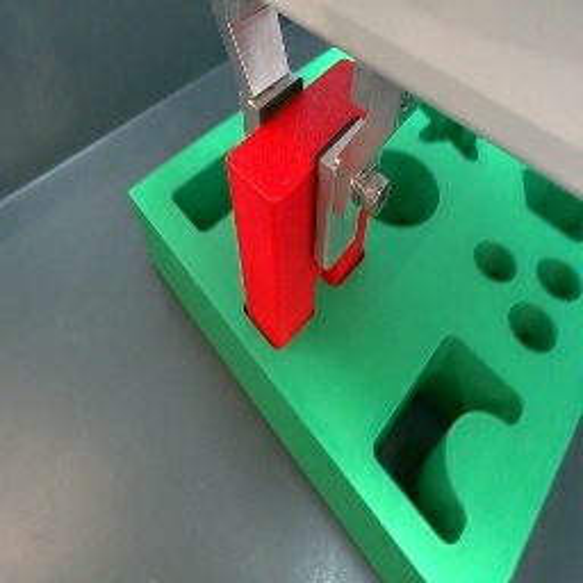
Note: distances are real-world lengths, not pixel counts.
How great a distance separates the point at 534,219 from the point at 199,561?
0.225 metres

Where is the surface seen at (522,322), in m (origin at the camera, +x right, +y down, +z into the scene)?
(0.122, 0.012, 0.181)

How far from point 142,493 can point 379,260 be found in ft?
0.501

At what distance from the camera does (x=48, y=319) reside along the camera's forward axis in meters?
0.229

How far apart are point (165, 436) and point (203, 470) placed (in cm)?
2.7

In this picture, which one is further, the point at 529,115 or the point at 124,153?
the point at 124,153

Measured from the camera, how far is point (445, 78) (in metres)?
0.069

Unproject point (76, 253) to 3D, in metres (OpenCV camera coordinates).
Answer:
(-0.151, -0.020, 0.255)

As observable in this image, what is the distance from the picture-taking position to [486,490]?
136mm

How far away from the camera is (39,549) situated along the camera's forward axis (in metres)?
0.170

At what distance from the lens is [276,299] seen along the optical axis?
0.473ft

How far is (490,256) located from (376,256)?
2.64 inches

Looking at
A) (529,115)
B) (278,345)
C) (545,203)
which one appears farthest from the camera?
(545,203)

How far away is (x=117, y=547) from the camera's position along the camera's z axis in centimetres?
17.1

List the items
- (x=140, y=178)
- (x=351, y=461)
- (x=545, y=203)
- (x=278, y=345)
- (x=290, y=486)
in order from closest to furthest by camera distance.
(x=351, y=461)
(x=278, y=345)
(x=290, y=486)
(x=545, y=203)
(x=140, y=178)

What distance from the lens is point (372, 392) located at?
0.507 ft

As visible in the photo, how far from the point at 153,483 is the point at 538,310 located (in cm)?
20.6

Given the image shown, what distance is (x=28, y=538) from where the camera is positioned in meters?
0.173

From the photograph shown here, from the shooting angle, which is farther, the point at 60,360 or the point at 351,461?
the point at 60,360

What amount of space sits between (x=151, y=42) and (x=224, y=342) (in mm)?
240

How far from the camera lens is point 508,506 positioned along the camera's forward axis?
0.133 metres

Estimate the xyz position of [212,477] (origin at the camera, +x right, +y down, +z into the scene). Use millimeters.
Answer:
(-38, 73, 186)

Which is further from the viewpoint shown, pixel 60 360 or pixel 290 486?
pixel 60 360
